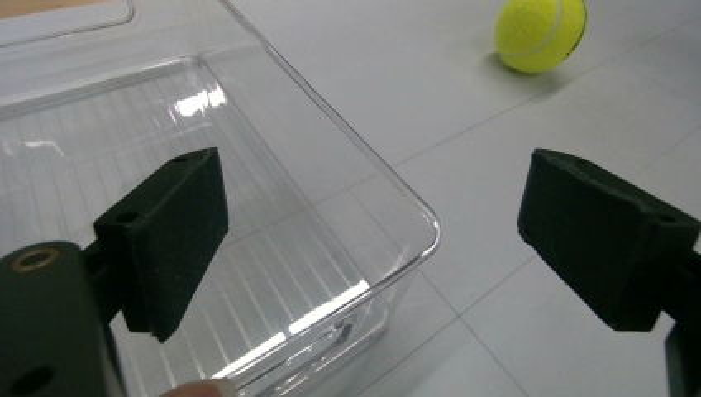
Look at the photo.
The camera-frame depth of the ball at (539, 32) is 264 millimeters.
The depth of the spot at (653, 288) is 67 millimeters.
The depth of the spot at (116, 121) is 221 millimeters.
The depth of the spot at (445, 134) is 243 millimeters.
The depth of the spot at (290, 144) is 221 millimeters.
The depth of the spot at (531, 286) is 177 millimeters.
